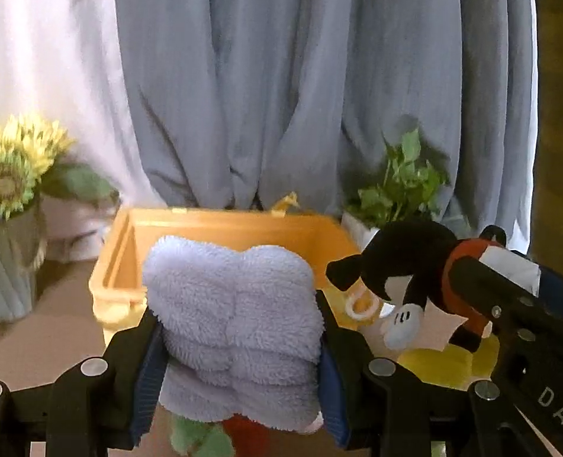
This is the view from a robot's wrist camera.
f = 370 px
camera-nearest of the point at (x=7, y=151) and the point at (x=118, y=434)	The point at (x=118, y=434)
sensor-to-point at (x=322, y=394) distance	3 inches
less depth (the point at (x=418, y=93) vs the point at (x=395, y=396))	The point at (x=395, y=396)
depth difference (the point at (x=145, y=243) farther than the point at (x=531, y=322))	14 inches
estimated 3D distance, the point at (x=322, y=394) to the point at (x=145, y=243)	16 inches
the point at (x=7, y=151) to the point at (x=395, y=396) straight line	16 inches
